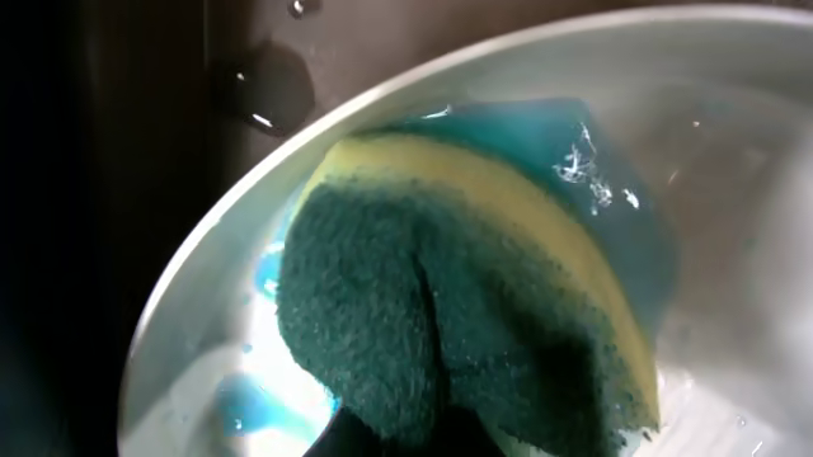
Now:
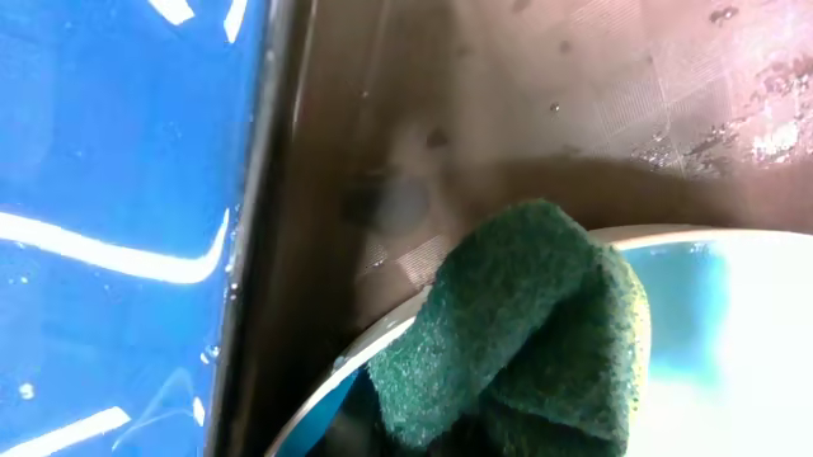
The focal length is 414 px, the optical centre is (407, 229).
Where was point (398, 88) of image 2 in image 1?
out of view
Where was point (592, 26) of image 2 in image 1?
out of view
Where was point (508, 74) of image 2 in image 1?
out of view
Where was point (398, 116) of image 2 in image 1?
out of view
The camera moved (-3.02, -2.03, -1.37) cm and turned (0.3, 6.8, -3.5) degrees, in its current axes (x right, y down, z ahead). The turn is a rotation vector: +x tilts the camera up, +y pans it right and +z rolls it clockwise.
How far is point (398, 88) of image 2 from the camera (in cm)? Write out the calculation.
Same point in image 1: out of view, so can't triangulate
Estimated depth ~ 7.0 cm
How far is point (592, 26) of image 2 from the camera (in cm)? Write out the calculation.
Same point in image 1: out of view, so can't triangulate
Estimated depth ~ 7.0 cm
